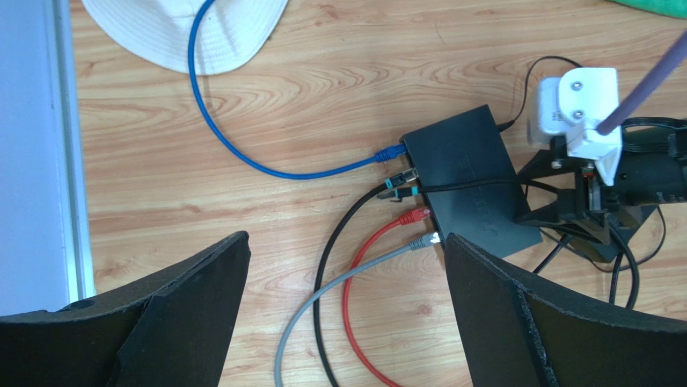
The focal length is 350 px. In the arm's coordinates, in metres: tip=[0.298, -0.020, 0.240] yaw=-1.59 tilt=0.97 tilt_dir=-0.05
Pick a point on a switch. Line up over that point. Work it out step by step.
Switch: pixel (472, 190)
Where the gripper would land: (340, 235)
Error right in the picture ~ 0.139 m
Error up in the picture ~ 0.048 m
Picture right, in the arm's axes = (cos(yaw), sin(yaw)) = (cos(-1.59), sin(-1.59)) = (-0.019, -1.000)
Picture up, in the arm's axes = (-sin(yaw), cos(yaw)) = (1.000, -0.019)
Move = error right * picture right + error up * picture up = 0.139 * (-0.019, -1.000) + 0.048 * (1.000, -0.019) = (0.045, -0.140) m
New position = tip + move = (0.298, -0.020) + (0.045, -0.140) = (0.343, -0.160) m
Length of the move = sqrt(0.045**2 + (-0.140)**2) = 0.147 m
Lined up before the move (within 0.02 m)? 0.147 >= 0.02, so no
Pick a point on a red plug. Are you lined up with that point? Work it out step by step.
Red plug: pixel (413, 215)
Where the gripper would land: (340, 235)
Error right in the picture ~ 0.078 m
Error up in the picture ~ 0.021 m
Picture right, in the arm's axes = (cos(yaw), sin(yaw)) = (cos(-1.59), sin(-1.59)) = (-0.019, -1.000)
Picture up, in the arm's axes = (-sin(yaw), cos(yaw)) = (1.000, -0.019)
Move = error right * picture right + error up * picture up = 0.078 * (-0.019, -1.000) + 0.021 * (1.000, -0.019) = (0.020, -0.078) m
New position = tip + move = (0.298, -0.020) + (0.020, -0.078) = (0.318, -0.098) m
Length of the move = sqrt(0.020**2 + (-0.078)**2) = 0.081 m
Lined up (within 0.02 m)? 0.081 >= 0.02, so no
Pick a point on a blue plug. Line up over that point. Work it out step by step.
Blue plug: pixel (393, 151)
Where the gripper would land: (340, 235)
Error right in the picture ~ 0.055 m
Error up in the picture ~ 0.089 m
Picture right, in the arm's axes = (cos(yaw), sin(yaw)) = (cos(-1.59), sin(-1.59)) = (-0.019, -1.000)
Picture up, in the arm's axes = (-sin(yaw), cos(yaw)) = (1.000, -0.019)
Move = error right * picture right + error up * picture up = 0.055 * (-0.019, -1.000) + 0.089 * (1.000, -0.019) = (0.088, -0.057) m
New position = tip + move = (0.298, -0.020) + (0.088, -0.057) = (0.386, -0.077) m
Length of the move = sqrt(0.088**2 + (-0.057)**2) = 0.105 m
Lined up before the move (within 0.02 m)? 0.105 >= 0.02, so no
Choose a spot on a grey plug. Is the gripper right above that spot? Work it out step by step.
Grey plug: pixel (419, 242)
Where the gripper would land: (340, 235)
Error right in the picture ~ 0.083 m
Error up in the picture ~ -0.007 m
Picture right, in the arm's axes = (cos(yaw), sin(yaw)) = (cos(-1.59), sin(-1.59)) = (-0.019, -1.000)
Picture up, in the arm's axes = (-sin(yaw), cos(yaw)) = (1.000, -0.019)
Move = error right * picture right + error up * picture up = 0.083 * (-0.019, -1.000) + (-0.007) * (1.000, -0.019) = (-0.009, -0.083) m
New position = tip + move = (0.298, -0.020) + (-0.009, -0.083) = (0.289, -0.103) m
Length of the move = sqrt((-0.009)**2 + (-0.083)**2) = 0.083 m
Lined up (within 0.02 m)? 0.083 >= 0.02, so no
